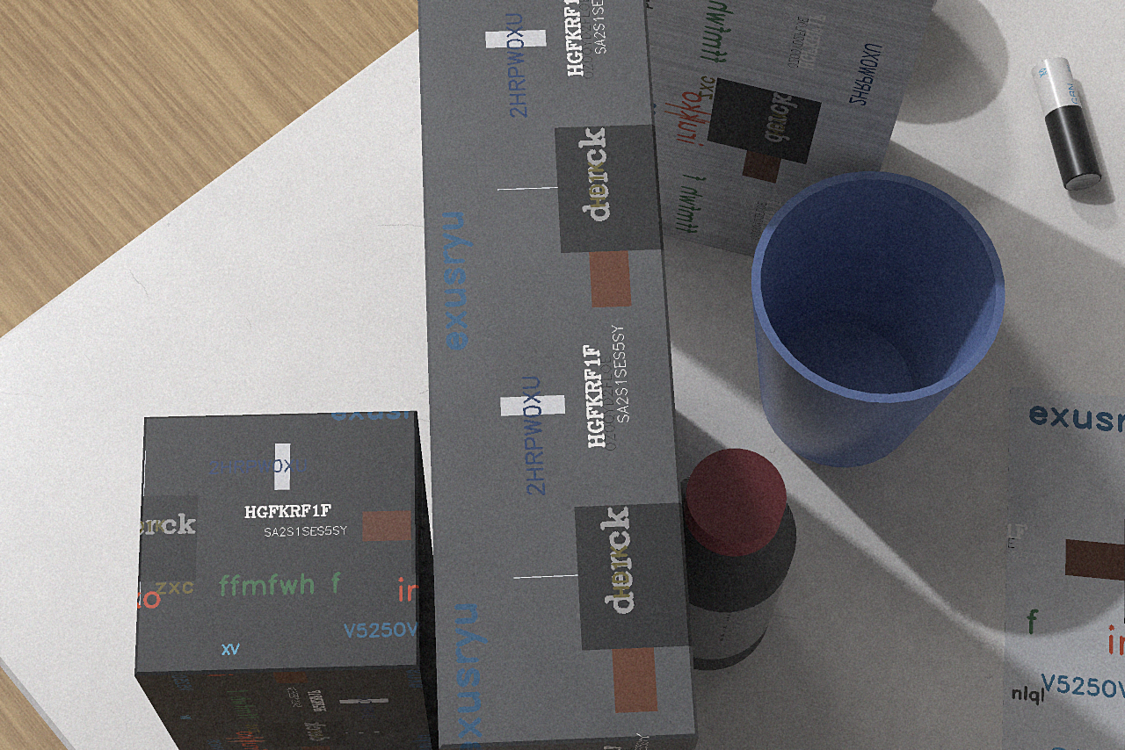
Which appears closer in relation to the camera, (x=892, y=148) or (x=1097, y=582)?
(x=1097, y=582)

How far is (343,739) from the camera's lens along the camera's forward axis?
65.3cm

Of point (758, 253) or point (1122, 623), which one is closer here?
point (758, 253)

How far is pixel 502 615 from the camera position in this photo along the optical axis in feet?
1.663

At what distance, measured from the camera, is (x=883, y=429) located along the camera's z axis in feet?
2.513

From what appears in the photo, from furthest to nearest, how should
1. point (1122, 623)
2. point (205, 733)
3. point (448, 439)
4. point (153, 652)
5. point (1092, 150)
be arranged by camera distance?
1. point (1092, 150)
2. point (1122, 623)
3. point (205, 733)
4. point (153, 652)
5. point (448, 439)

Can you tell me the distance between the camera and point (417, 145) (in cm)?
86.7

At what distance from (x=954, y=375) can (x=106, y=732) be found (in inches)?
12.10

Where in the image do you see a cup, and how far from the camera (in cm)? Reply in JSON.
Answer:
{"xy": [868, 312], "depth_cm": 82.8}

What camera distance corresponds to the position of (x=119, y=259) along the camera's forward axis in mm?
847

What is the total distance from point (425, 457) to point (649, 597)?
31.9 centimetres

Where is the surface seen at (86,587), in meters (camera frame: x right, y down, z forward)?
(-0.165, 0.074, 0.800)

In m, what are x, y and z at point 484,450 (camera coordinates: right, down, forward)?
(-0.018, 0.017, 0.521)

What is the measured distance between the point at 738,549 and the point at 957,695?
143mm

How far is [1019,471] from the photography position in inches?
32.37

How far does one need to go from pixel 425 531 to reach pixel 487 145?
15.0cm

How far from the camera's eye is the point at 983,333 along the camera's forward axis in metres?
0.747

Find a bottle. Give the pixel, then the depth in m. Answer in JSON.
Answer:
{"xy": [734, 552], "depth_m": 0.693}

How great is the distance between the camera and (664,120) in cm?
77.4
